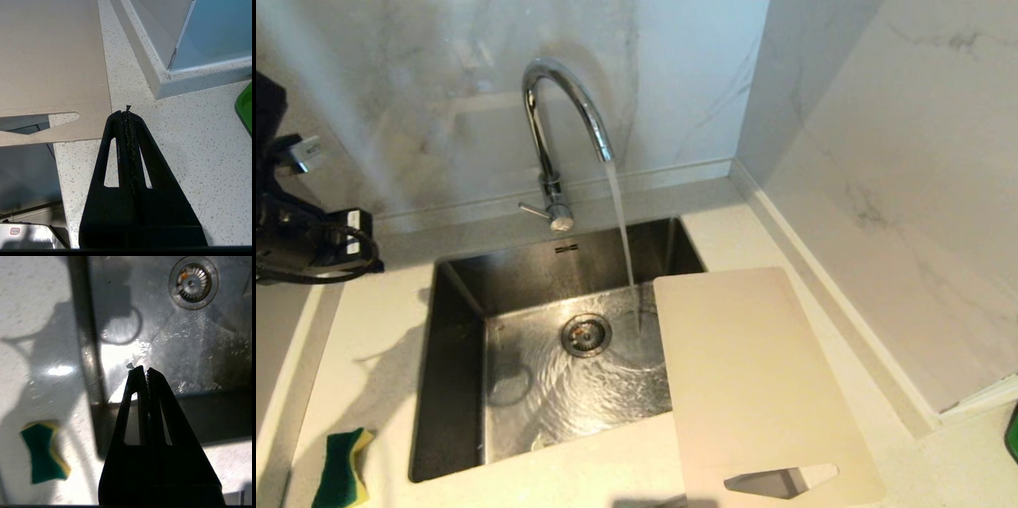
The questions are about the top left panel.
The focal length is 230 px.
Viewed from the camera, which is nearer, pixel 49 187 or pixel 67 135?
pixel 67 135

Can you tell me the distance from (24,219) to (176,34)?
106.1 cm

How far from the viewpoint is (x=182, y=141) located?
33.1cm

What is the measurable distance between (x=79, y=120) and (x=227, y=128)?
0.725ft

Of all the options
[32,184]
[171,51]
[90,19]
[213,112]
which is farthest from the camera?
[32,184]

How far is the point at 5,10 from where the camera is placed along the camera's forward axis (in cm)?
42.7

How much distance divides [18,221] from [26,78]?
89.6cm

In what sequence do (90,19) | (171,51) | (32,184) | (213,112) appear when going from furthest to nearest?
(32,184) → (90,19) → (213,112) → (171,51)

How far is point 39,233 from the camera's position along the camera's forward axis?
0.762m

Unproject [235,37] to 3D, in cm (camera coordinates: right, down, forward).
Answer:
(14.5, -11.7, 31.2)

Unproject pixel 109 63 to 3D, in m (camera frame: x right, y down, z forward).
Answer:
(-0.029, -0.108, 0.389)

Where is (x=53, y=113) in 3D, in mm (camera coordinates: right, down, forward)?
(-110, -19, 331)

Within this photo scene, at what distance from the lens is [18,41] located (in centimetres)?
39.2

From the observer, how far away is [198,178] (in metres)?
0.306

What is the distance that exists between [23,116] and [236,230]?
1.055ft

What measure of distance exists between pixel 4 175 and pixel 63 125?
1.099 feet

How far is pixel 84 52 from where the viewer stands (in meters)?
0.393

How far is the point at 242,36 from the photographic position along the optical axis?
1.033 feet

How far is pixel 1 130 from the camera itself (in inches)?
12.70

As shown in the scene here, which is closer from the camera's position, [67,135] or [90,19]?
[67,135]

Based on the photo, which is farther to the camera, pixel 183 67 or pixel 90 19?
pixel 90 19

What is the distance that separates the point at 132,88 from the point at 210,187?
0.184m

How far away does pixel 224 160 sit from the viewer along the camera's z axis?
0.323 m
